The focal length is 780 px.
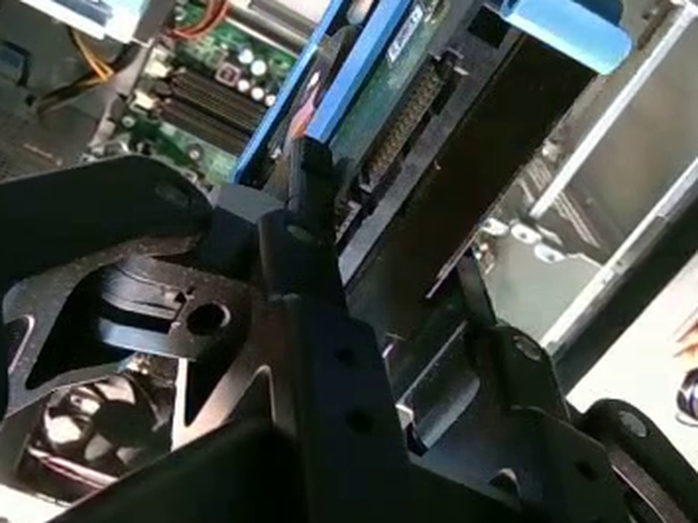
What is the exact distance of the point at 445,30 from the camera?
0.442 ft

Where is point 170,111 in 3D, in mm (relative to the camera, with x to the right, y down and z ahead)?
(-105, -88, 452)

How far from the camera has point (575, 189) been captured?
446 mm

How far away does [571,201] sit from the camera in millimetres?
431

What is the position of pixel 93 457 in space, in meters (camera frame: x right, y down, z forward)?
(-0.146, 0.112, 0.438)

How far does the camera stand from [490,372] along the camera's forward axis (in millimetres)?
123

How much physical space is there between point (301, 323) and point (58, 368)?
0.035 meters

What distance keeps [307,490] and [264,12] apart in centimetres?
41.1

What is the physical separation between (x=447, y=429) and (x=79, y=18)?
0.228 meters

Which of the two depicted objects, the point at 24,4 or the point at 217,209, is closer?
the point at 217,209

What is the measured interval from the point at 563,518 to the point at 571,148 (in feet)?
0.922

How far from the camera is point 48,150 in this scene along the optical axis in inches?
16.19

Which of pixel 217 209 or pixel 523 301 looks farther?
pixel 523 301

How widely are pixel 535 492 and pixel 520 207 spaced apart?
27.6 cm

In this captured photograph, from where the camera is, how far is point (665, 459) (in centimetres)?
11.6

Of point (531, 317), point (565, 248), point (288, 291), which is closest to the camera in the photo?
point (288, 291)

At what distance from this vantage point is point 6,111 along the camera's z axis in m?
0.424

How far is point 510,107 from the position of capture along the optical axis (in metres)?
0.132

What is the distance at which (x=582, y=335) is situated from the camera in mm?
363

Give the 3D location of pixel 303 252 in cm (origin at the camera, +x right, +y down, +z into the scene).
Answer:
(-0.7, -0.1, 11.3)

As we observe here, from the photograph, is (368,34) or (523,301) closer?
(368,34)

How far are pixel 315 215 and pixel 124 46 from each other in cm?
35.0

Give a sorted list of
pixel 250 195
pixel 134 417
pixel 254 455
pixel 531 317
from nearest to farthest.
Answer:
pixel 254 455
pixel 250 195
pixel 531 317
pixel 134 417
